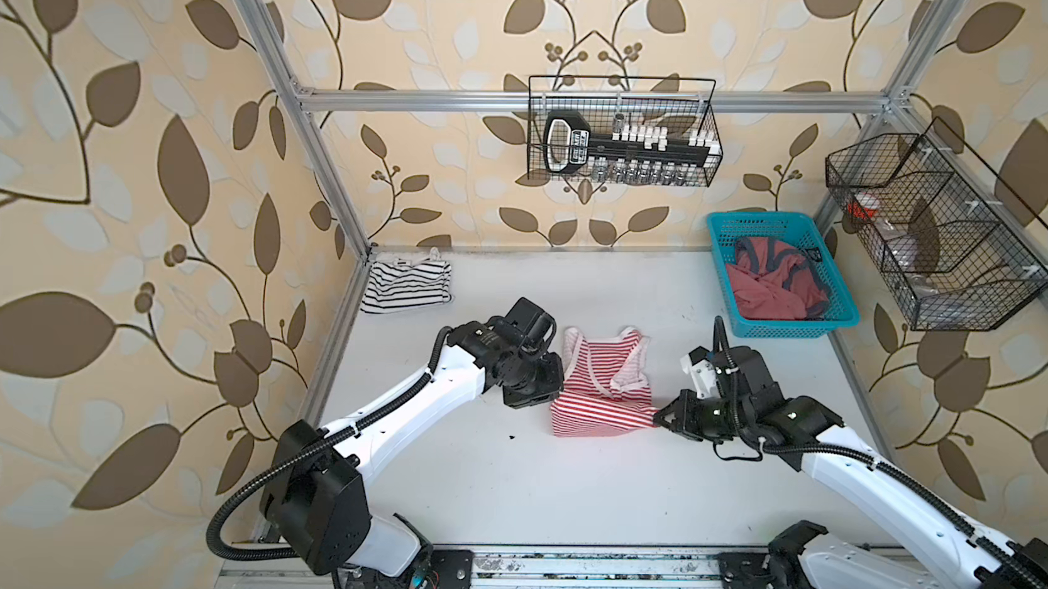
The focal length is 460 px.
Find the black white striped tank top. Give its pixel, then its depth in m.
(394, 282), 1.132 m
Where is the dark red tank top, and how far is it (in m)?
(770, 280), 1.081 m
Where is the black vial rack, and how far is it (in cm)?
(635, 154), 84.9 cm
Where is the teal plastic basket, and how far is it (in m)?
(783, 279), 1.089 m
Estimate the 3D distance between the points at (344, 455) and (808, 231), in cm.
113.1
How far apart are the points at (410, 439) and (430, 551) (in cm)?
29.5
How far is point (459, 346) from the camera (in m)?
0.568
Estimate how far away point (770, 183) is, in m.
1.109
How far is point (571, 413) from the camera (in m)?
0.796
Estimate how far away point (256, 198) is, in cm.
84.6
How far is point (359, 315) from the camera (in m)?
1.097
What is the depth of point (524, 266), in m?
1.197
